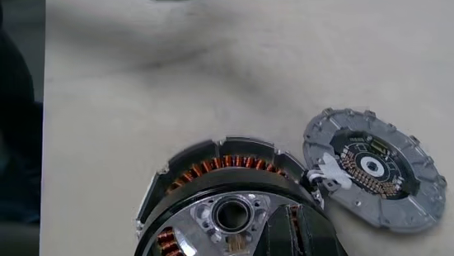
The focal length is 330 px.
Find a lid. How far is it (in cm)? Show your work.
Pixel: (373, 168)
Endpoints: (307, 126), (442, 212)
Span in pixels = √((442 - 307)² + (212 - 126)²) = 160 px
True span ≈ 8.7 cm
Distance = focal length · true span / span in pixels = 330 · 8.7 / 160 = 17.9 cm
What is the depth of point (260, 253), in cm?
7.5
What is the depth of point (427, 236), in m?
0.170
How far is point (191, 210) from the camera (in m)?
0.110
